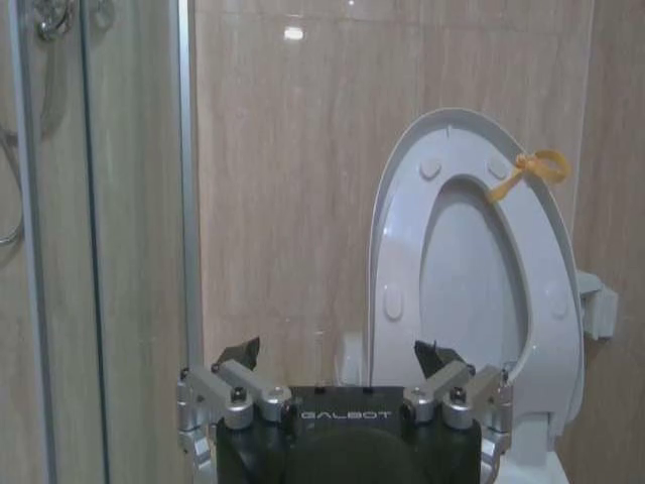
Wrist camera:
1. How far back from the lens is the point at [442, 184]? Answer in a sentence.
Its depth is about 59.9 cm.
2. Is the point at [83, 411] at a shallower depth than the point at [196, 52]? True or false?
true
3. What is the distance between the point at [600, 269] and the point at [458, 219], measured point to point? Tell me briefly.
Roughly 51.4 cm.
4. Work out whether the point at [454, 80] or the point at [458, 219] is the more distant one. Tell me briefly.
Looks like the point at [454, 80].
